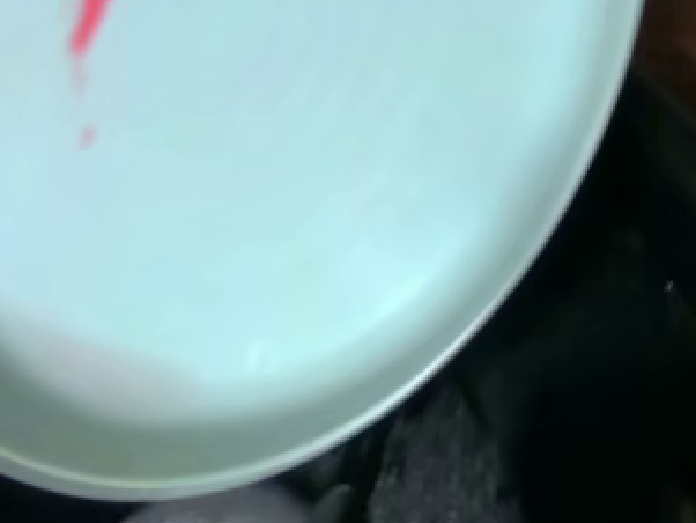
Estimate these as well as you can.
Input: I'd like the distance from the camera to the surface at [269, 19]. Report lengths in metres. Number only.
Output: 0.15
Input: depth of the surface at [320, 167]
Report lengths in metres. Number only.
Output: 0.15
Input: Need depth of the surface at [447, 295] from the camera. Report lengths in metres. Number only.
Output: 0.13
